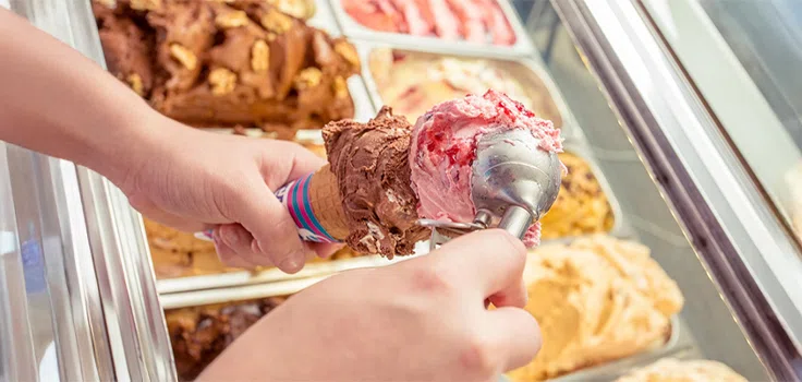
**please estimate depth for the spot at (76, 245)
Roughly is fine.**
0.64m

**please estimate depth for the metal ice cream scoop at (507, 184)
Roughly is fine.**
0.40m

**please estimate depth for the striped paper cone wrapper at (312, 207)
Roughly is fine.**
0.58m

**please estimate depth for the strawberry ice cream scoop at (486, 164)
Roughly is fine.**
0.42m

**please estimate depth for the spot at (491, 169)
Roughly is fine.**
0.41m

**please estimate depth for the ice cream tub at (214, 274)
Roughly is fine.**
0.75m

